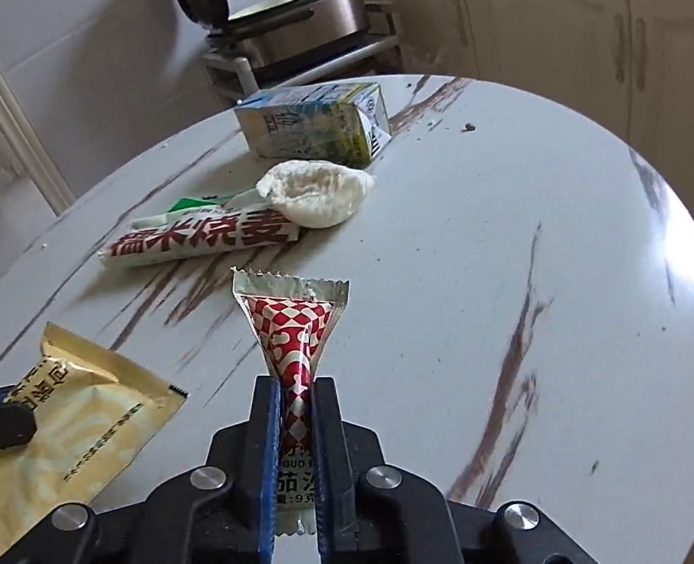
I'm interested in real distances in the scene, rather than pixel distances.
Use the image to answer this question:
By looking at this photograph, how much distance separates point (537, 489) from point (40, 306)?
34.8 centimetres

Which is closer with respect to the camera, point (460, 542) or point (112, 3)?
point (460, 542)

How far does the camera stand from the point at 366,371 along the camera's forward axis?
18.8 cm

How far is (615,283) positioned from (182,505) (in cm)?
19.9

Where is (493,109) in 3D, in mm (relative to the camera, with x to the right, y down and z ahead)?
(121, -137, 327)

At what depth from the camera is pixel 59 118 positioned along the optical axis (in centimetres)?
90.6

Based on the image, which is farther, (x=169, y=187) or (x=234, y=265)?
(x=169, y=187)

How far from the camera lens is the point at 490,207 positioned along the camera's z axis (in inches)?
9.60

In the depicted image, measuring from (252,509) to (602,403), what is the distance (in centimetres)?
13.9

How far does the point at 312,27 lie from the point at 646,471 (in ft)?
3.15

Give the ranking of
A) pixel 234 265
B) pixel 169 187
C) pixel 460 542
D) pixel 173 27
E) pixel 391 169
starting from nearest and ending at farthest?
pixel 460 542, pixel 234 265, pixel 391 169, pixel 169 187, pixel 173 27

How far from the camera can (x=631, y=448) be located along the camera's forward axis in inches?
5.18

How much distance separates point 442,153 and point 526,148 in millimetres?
59

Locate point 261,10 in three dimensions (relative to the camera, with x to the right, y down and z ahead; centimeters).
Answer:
(-16.7, -58.5, 81.9)

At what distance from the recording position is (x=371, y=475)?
0.261 ft

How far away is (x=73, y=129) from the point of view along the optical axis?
942 mm

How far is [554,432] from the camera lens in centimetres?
14.6

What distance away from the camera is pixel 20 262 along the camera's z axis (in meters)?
0.36

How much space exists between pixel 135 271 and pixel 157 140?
0.95m

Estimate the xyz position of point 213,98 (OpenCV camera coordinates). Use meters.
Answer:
(-0.356, -0.506, 1.110)

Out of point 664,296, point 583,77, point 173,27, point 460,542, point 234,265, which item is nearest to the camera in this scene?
point 460,542

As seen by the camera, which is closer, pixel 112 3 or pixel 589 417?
pixel 589 417

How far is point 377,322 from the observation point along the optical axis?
0.672 feet
